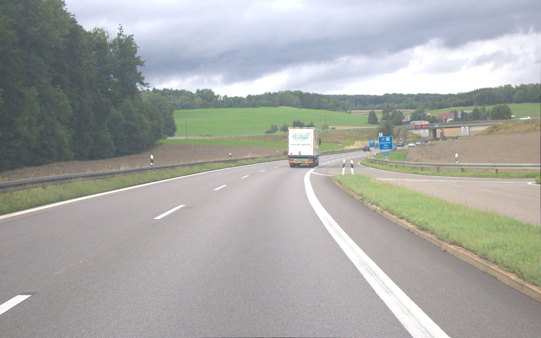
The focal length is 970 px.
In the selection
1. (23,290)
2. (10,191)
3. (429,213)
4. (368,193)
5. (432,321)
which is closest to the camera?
(432,321)

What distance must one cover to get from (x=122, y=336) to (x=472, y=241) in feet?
25.0

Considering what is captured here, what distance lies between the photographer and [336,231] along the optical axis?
738 inches

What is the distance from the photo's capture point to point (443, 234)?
54.3 ft

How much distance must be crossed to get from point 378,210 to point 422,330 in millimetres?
17401

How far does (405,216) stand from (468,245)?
7.00 meters

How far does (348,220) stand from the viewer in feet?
72.9

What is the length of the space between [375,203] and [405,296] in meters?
17.3

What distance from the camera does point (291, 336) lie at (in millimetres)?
8064

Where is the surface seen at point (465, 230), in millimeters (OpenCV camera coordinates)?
(3184, 1044, 15602)

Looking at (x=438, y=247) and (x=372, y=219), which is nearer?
(x=438, y=247)

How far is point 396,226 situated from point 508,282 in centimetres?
891

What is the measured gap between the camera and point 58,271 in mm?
12426

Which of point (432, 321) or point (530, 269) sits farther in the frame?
point (530, 269)

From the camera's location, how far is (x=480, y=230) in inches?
604

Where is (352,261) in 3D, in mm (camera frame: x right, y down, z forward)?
(1190, 1365, 13761)

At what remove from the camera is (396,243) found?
16600mm

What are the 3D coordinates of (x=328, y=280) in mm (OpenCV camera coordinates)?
(730, 1391, 11740)

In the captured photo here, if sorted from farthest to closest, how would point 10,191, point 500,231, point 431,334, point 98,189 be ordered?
point 98,189
point 10,191
point 500,231
point 431,334

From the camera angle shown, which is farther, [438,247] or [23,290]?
[438,247]

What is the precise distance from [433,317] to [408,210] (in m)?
12.7

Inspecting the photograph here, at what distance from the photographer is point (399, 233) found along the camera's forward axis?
1854 cm

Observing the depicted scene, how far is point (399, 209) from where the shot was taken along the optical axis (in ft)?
75.1
